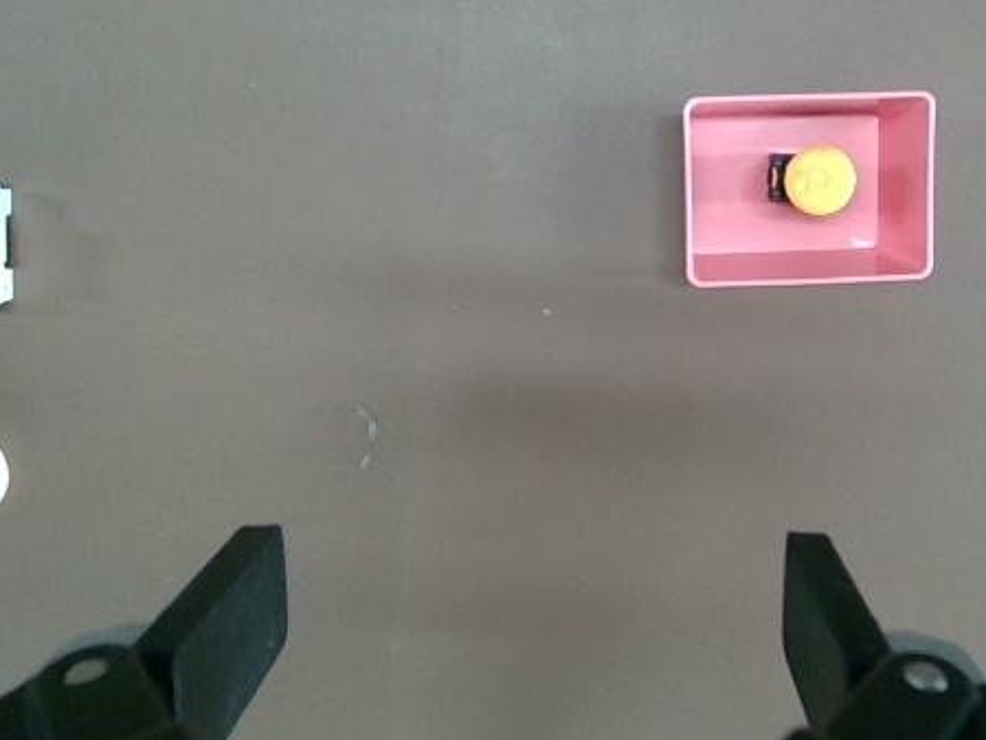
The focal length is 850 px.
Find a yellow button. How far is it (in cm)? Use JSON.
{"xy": [820, 181], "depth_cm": 47.5}
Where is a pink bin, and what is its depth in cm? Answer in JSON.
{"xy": [747, 240], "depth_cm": 56.2}
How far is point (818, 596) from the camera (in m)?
0.125
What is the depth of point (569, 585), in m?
0.587
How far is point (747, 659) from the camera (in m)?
0.596
